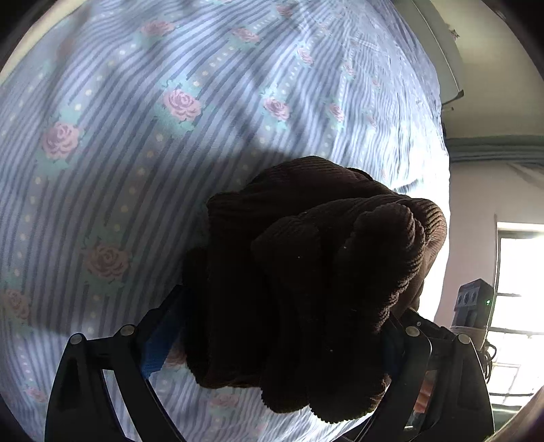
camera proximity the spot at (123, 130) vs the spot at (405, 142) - the spot at (123, 130)
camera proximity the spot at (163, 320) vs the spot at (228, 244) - the spot at (163, 320)
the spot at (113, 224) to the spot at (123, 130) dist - 5.4 centimetres
